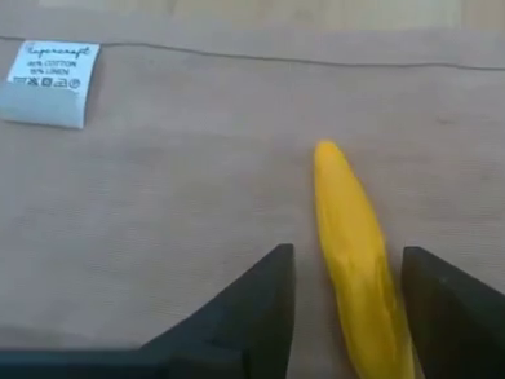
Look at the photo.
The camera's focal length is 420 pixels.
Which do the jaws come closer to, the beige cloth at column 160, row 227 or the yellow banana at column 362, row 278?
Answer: yellow banana
